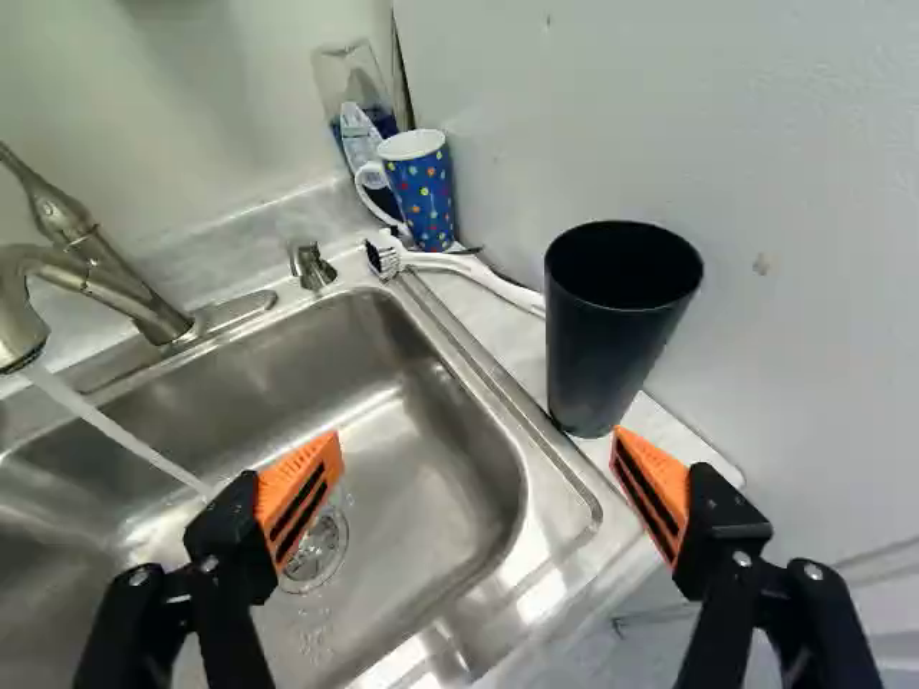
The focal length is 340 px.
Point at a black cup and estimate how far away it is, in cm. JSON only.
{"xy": [623, 279], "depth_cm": 24.2}
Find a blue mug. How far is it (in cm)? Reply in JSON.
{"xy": [412, 157], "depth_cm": 39.9}
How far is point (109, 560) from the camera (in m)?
0.45
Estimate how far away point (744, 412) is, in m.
0.25
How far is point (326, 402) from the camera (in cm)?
56.4
